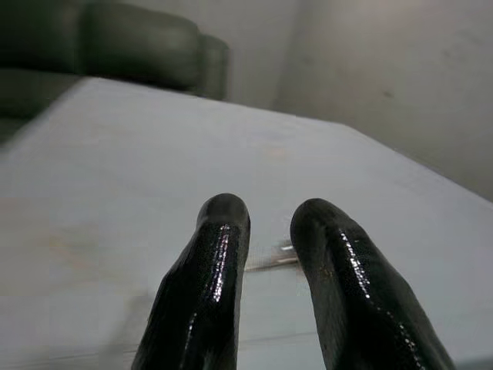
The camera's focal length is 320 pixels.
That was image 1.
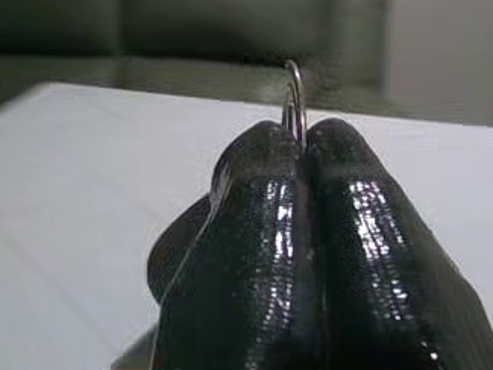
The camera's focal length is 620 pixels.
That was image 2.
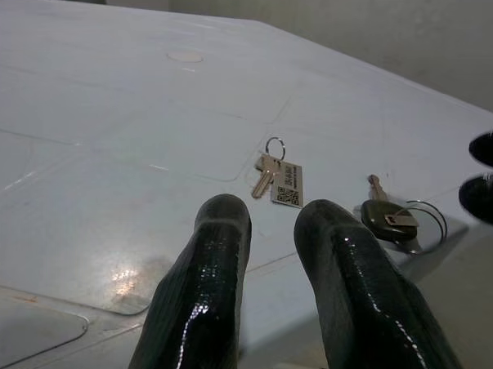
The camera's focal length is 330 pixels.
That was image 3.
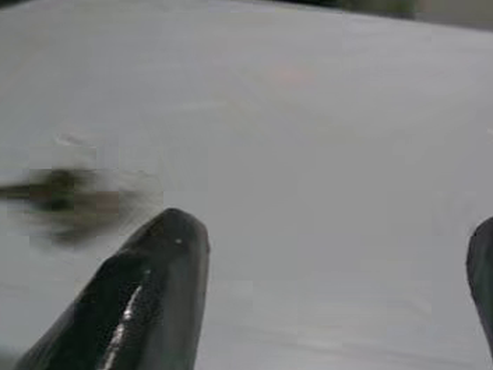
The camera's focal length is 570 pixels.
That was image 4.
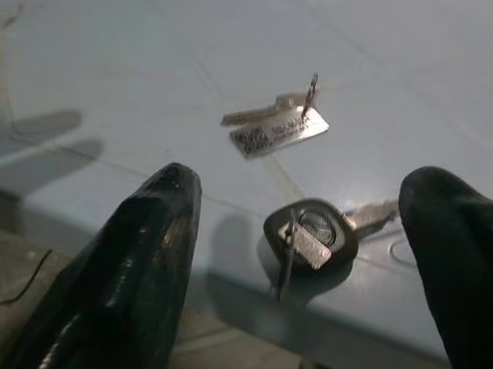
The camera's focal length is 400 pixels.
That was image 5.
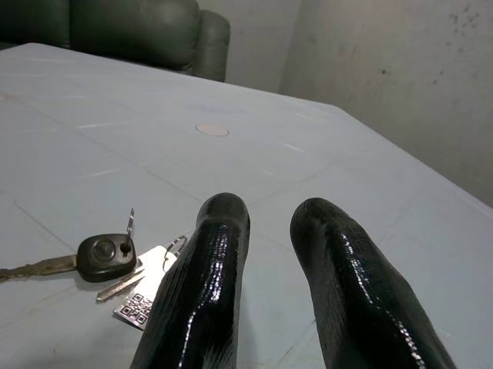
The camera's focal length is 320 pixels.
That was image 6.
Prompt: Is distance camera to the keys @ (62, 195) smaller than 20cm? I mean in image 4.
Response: No.

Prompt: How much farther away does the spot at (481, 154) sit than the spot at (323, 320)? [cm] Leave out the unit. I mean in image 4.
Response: 15.8

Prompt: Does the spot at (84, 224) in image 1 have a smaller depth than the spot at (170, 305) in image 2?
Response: No.

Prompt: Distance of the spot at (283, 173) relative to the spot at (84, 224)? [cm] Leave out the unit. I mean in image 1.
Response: 28.0

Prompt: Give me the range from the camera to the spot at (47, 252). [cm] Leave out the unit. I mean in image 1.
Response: 22.1

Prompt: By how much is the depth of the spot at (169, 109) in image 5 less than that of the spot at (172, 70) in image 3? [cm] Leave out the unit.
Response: 17.6

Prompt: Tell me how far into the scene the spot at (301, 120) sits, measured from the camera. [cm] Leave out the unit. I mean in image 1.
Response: 86.0

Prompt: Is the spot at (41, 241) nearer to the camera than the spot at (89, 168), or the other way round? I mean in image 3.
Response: spot at (41, 241)

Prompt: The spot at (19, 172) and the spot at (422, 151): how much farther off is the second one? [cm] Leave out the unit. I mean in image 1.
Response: 57.6

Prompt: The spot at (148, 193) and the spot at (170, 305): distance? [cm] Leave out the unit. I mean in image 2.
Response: 48.1

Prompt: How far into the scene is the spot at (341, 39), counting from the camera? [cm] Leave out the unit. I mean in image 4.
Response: 83.8

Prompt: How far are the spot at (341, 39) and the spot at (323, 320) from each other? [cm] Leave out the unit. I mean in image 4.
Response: 67.5

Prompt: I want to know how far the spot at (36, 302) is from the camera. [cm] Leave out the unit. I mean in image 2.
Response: 39.3

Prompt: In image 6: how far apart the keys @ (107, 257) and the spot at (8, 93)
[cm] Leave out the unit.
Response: 33.8

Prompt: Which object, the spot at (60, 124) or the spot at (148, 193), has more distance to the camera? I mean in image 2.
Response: spot at (60, 124)

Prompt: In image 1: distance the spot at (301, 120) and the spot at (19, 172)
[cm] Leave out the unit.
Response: 68.9

